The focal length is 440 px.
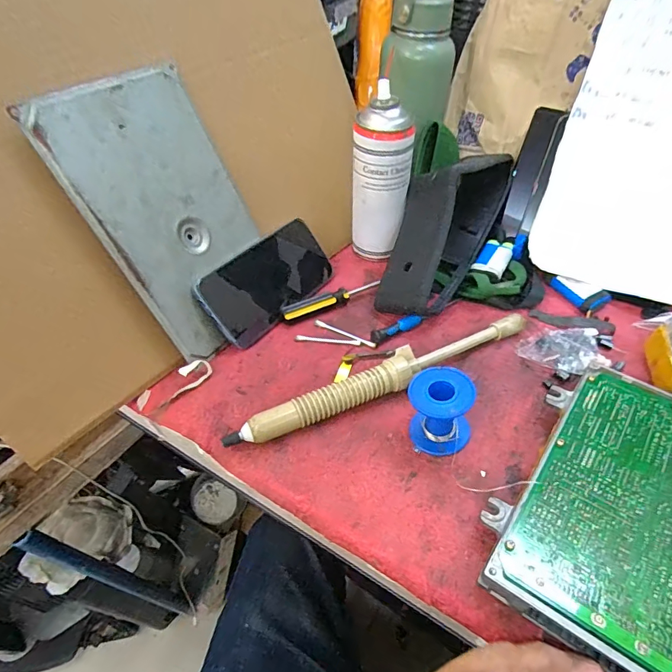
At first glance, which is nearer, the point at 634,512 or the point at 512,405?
the point at 634,512

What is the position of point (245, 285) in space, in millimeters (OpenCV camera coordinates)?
(-92, -49, 472)

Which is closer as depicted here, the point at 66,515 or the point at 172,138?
the point at 172,138

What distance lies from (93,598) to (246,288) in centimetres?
92.5

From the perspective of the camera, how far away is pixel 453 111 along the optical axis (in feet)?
2.062

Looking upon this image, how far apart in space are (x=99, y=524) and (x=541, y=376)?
0.722 m

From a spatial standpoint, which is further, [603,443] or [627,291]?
[627,291]

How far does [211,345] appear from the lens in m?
0.457

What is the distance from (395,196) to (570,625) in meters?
0.444

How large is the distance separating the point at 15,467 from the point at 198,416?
26.1cm

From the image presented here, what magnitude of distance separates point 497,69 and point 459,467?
0.481 meters

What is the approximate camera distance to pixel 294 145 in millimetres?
546

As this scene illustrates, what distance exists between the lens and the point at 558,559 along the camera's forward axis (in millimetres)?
288

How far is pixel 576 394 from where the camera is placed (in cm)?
39.2

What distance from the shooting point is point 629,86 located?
49.5 cm

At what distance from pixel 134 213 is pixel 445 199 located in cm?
30.9

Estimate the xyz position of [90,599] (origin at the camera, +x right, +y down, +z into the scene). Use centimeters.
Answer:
(-55.2, 59.5, 96.4)

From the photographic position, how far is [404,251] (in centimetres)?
50.4

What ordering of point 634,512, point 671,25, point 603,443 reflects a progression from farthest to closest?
point 671,25 > point 603,443 > point 634,512

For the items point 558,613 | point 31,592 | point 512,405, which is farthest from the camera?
point 31,592

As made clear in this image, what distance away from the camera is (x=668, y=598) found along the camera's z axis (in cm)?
26.7

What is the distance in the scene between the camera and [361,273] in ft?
1.827

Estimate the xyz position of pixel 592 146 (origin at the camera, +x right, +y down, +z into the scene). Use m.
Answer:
(0.291, -0.211, 0.516)
